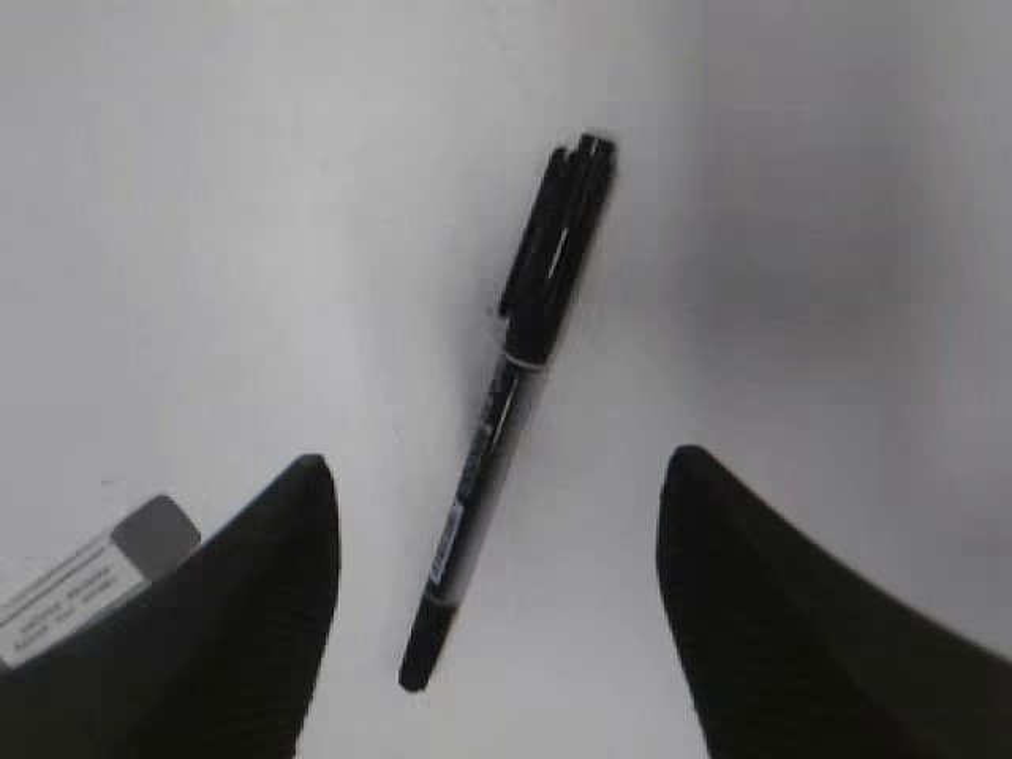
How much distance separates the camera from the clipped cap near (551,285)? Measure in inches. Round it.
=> 6 in
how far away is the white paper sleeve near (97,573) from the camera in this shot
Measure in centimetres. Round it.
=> 18 cm
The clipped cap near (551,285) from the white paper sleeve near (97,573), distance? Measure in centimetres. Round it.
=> 12 cm
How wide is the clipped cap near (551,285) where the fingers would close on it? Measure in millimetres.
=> 13 mm
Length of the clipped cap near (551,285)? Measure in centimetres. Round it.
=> 5 cm
